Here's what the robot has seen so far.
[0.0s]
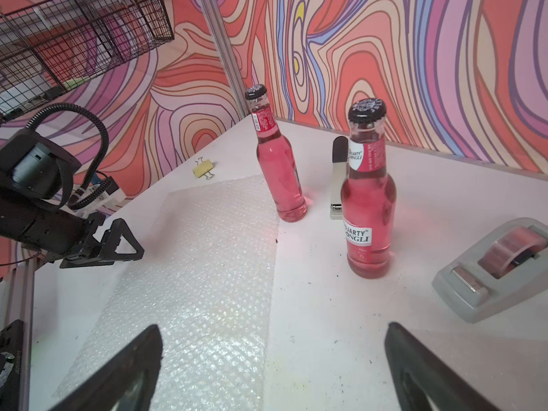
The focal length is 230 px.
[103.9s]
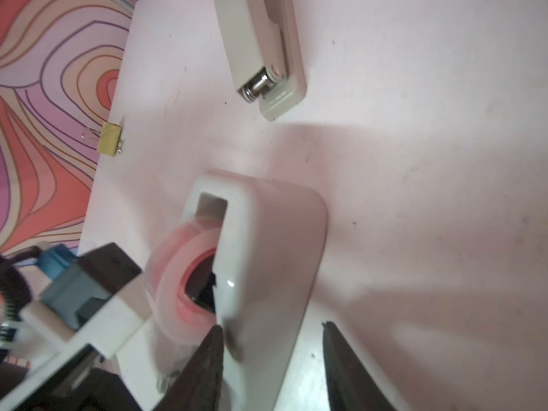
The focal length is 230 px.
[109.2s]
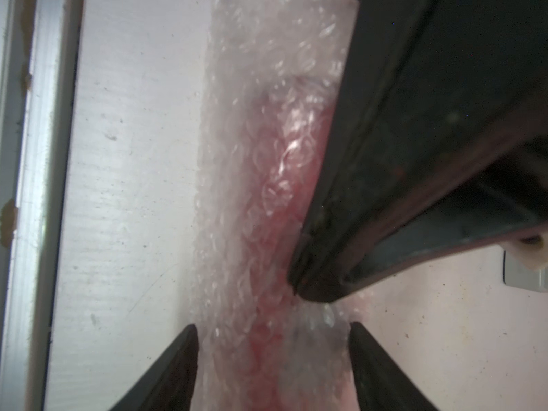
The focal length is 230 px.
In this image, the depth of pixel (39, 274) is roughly ten centimetres.
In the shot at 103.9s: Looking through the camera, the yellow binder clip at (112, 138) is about forty centimetres away.
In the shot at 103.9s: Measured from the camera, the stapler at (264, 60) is twelve centimetres away.
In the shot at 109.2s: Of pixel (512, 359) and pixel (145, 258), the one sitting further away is pixel (512, 359).
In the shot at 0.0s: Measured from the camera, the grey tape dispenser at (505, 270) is twenty-four centimetres away.
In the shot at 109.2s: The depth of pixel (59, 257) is eleven centimetres.
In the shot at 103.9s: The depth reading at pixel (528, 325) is seven centimetres.
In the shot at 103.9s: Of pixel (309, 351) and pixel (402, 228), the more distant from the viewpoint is pixel (309, 351).
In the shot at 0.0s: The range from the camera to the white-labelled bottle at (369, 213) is twenty-three centimetres.
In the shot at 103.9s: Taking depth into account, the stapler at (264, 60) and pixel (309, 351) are fourteen centimetres apart.
